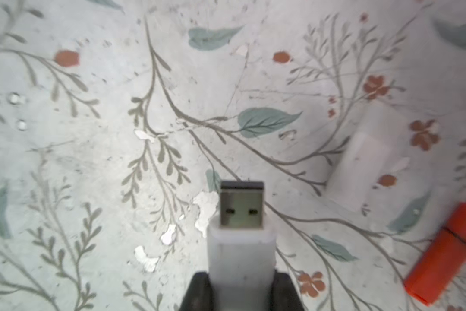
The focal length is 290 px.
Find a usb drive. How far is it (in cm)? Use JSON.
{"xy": [240, 233], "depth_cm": 8.4}
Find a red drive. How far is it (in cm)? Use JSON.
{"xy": [464, 229], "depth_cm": 15.2}
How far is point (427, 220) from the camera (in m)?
0.158
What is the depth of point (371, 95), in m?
0.146
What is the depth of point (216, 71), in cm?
14.0
